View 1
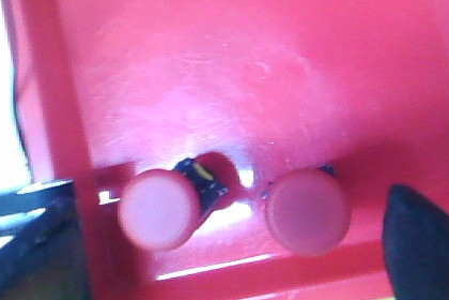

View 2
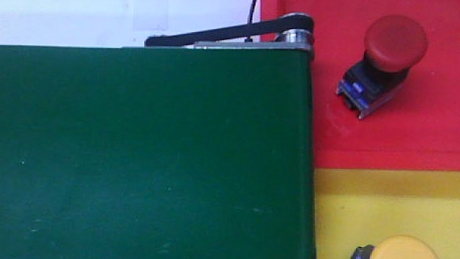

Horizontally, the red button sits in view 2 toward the right.
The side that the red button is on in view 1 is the right.
